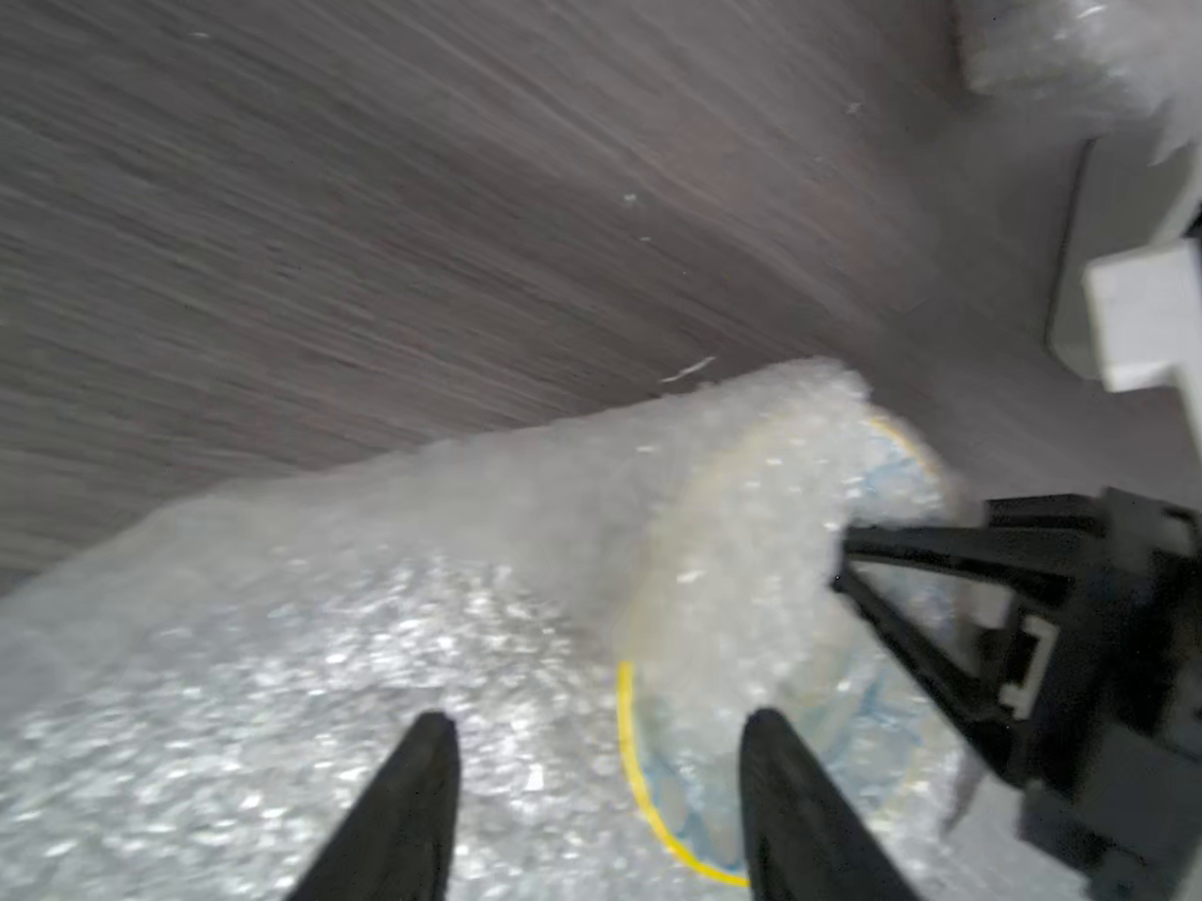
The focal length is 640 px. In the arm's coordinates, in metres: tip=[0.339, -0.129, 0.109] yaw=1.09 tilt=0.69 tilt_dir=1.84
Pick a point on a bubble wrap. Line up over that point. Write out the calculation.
Bubble wrap: at (74, 803)
Spot straight below the gripper: (412, 591)
Offset right in the image: about -0.072 m
Offset up in the image: about -0.031 m
Image right, in the arm's axes = (cos(yaw), sin(yaw)) = (cos(1.09), sin(1.09)) = (0.462, 0.887)
Image up, in the arm's axes = (-sin(yaw), cos(yaw)) = (-0.887, 0.462)
Move = offset right * image right + offset up * image up = -0.072 * (0.462, 0.887) + (-0.031) * (-0.887, 0.462) = (-0.006, -0.078) m
Goal = tip + move = (0.339, -0.129) + (-0.006, -0.078) = (0.333, -0.207) m
Distance to move = sqrt((-0.006)^2 + (-0.078)^2) = 0.078 m
Lined up already (within 0.02 m)? 0.078 >= 0.02, so no
